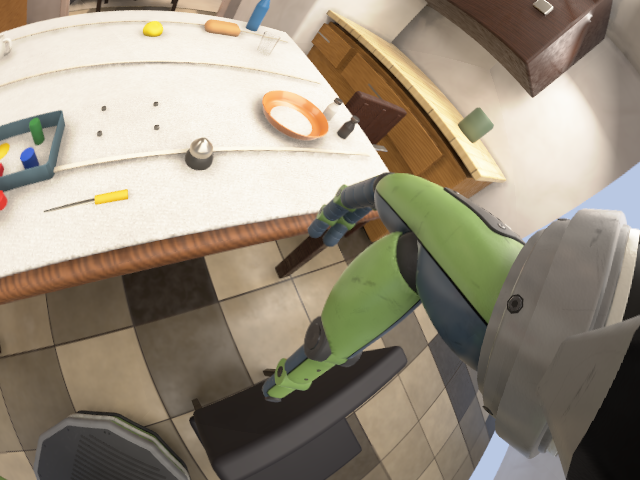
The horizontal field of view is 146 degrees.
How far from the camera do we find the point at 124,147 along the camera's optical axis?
34.5 cm

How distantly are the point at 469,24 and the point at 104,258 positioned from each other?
2.30 meters

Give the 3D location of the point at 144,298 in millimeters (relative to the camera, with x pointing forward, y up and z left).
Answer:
(892, -256, 768)

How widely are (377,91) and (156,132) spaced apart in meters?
1.42

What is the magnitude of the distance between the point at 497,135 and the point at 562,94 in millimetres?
753

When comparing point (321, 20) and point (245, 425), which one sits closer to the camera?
point (245, 425)

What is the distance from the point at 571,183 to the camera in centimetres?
122.9

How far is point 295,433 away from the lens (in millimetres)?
275

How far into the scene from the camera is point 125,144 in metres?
0.35

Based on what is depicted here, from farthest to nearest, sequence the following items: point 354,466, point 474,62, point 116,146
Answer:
point 474,62
point 354,466
point 116,146

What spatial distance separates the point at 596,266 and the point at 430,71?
2.75 metres

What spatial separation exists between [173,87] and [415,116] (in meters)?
1.27

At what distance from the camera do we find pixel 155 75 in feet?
1.48

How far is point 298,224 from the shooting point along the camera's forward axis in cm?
50.4

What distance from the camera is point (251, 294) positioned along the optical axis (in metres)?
1.18

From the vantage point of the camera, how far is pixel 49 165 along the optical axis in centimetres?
22.3

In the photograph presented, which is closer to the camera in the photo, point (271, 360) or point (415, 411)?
point (271, 360)

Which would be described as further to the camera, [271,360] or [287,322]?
[287,322]

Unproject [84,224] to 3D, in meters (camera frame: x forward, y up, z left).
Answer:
(0.263, 0.024, 0.359)

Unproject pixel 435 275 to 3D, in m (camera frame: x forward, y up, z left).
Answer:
(0.064, -0.010, -0.032)

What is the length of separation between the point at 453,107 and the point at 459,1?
3.208ft

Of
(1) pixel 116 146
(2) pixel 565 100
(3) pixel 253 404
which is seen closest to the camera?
(1) pixel 116 146

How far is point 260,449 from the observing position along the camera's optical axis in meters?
0.24
